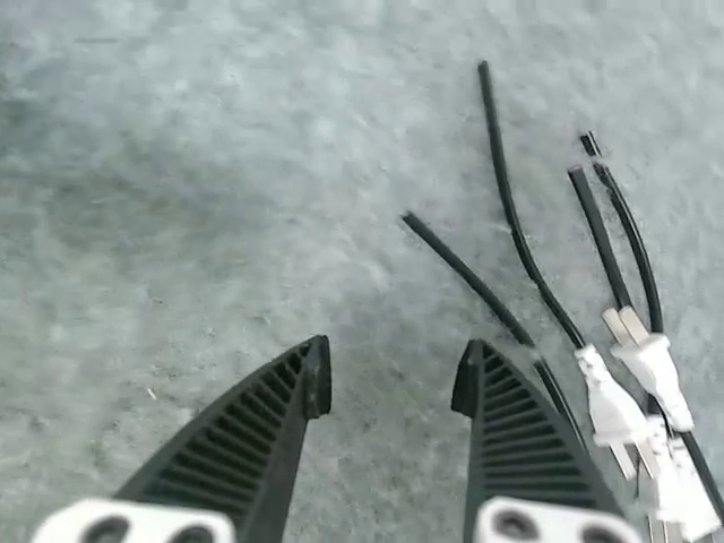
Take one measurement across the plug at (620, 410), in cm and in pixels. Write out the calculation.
True size ≈ 1.8 cm
Endpoints: (591, 417), (638, 407)
Size in pixels = √((638 - 591)² + (417 - 407)²) = 48 px
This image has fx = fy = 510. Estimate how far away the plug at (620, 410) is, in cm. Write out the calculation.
Depth = focal length · true size / size in pixels = 510 · 1.8 / 48 = 19.1 cm
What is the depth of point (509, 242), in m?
0.212
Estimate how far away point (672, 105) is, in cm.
24.9
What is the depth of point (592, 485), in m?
0.084
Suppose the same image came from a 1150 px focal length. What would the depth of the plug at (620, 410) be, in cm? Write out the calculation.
Depth = focal length · true size / size in pixels = 1150 · 1.8 / 48 = 43.1 cm
